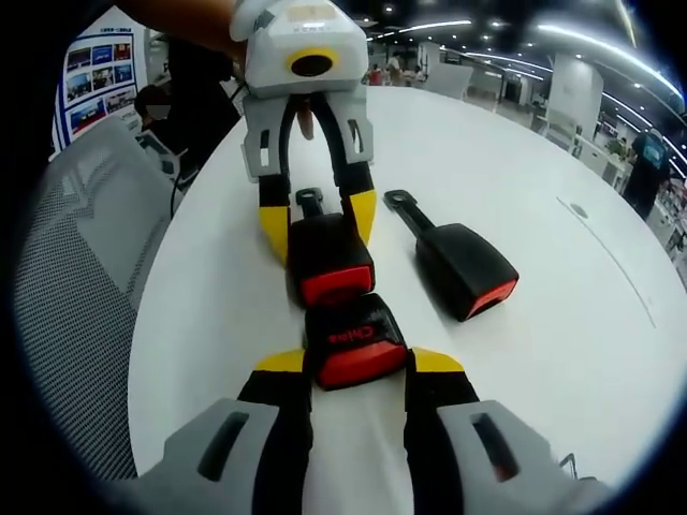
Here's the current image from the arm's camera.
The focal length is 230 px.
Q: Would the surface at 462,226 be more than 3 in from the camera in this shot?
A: yes
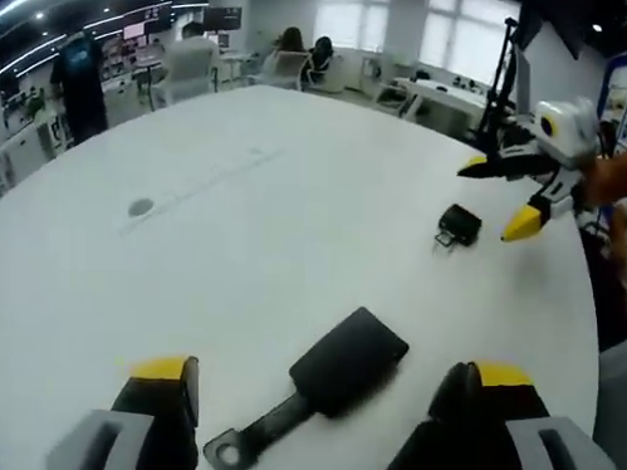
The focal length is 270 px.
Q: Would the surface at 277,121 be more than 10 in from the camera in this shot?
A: yes
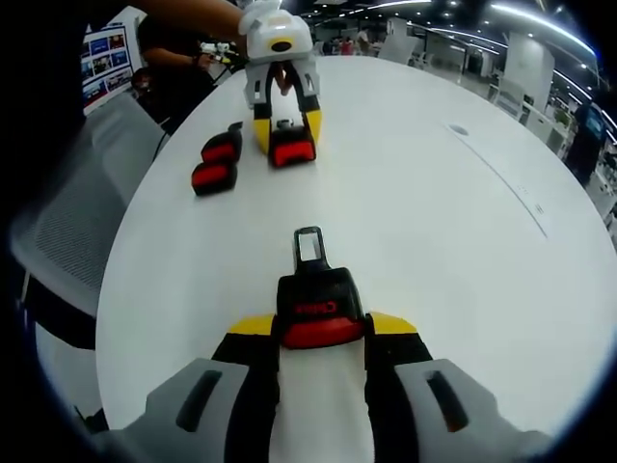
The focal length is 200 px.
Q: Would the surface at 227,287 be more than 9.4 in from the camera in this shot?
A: no
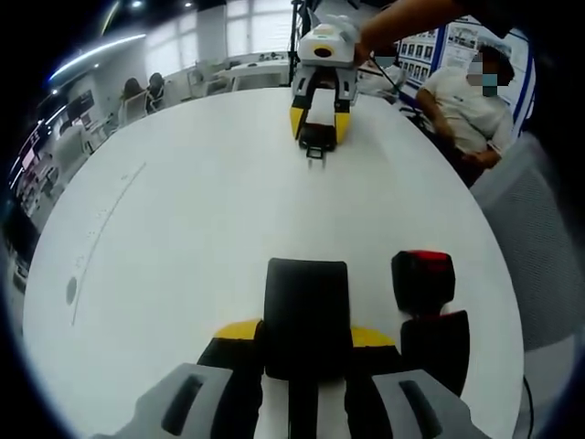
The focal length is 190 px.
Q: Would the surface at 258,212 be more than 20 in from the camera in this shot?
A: no
